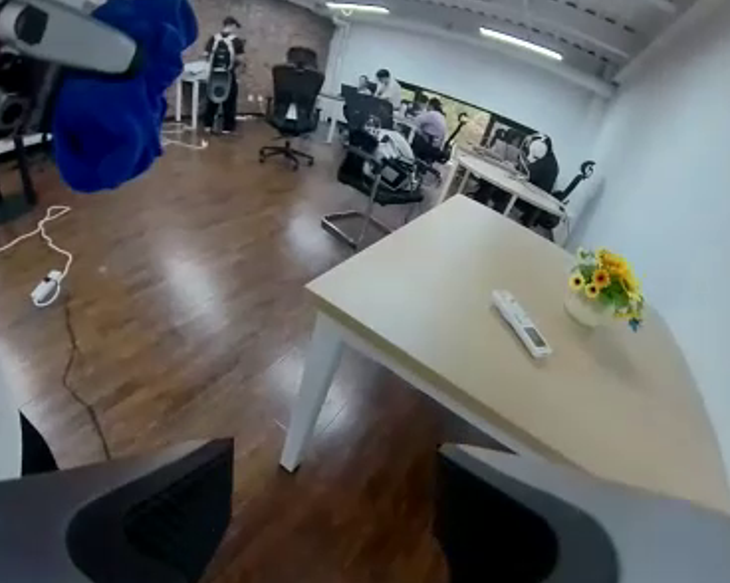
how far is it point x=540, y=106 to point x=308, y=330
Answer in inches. about 202.4 in
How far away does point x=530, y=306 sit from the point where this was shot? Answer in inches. about 23.2 in
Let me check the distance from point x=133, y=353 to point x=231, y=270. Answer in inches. about 25.8 in
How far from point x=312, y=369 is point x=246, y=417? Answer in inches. about 22.2 in
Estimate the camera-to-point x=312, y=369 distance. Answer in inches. about 20.5 in
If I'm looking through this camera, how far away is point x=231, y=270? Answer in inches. about 57.5 in
